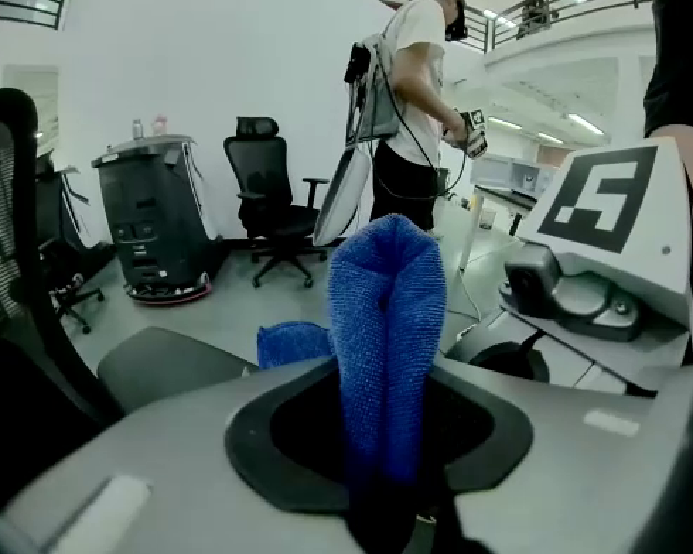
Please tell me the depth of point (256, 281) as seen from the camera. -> around 1.52 meters
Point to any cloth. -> (386, 324)
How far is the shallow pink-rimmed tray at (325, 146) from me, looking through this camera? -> no shallow pink-rimmed tray in this image
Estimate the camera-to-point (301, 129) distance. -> around 1.47 meters
